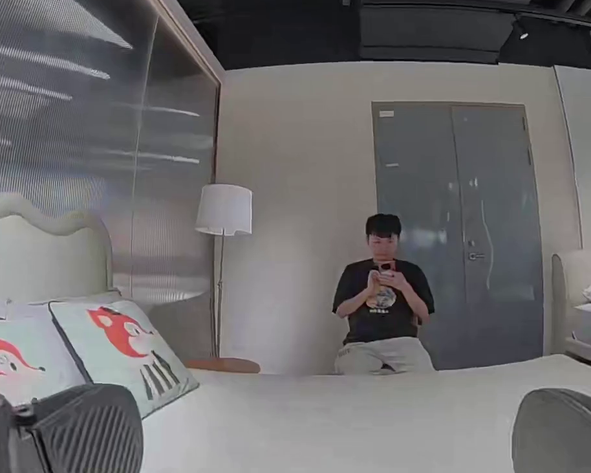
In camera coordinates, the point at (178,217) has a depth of 2469 millimetres.
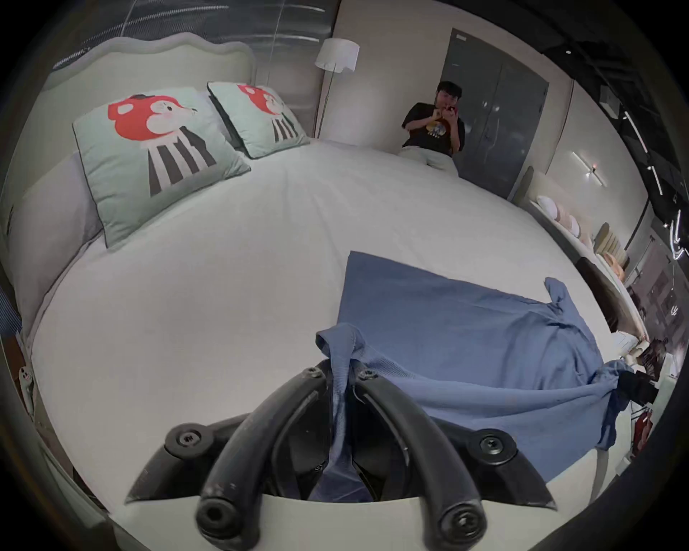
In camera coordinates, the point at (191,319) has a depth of 175 millimetres.
